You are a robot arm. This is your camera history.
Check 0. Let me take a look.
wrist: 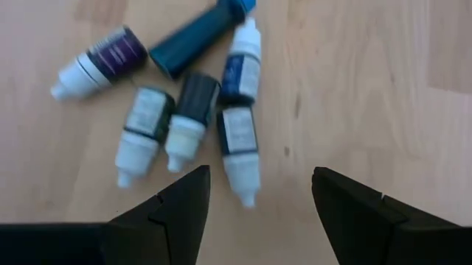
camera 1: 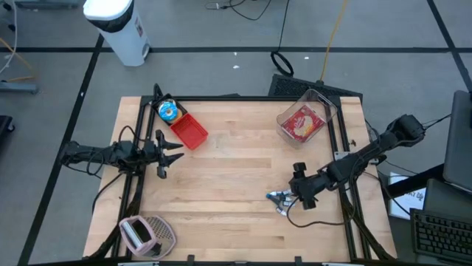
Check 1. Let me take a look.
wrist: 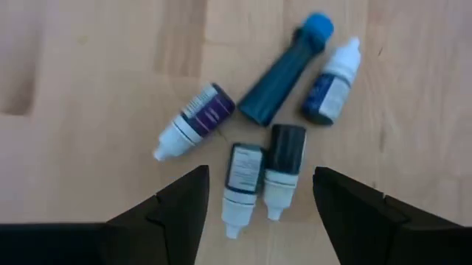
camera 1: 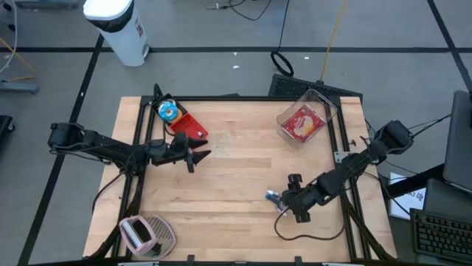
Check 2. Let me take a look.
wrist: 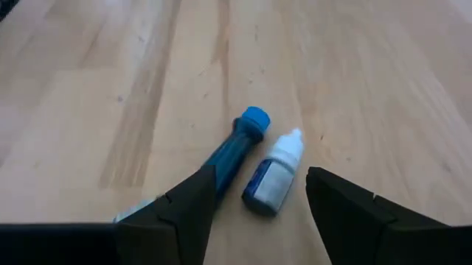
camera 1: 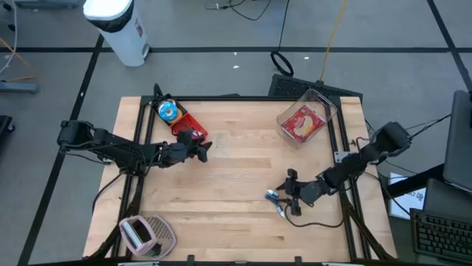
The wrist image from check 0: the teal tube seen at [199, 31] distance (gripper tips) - 0.08 m.
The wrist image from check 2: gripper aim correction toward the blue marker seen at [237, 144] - 0.01 m to the left / 0.00 m up.
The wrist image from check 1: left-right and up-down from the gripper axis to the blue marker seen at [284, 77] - 0.01 m to the right / 0.04 m up.
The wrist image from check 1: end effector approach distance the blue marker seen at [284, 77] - 0.03 m.
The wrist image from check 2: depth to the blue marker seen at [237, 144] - 0.13 m.
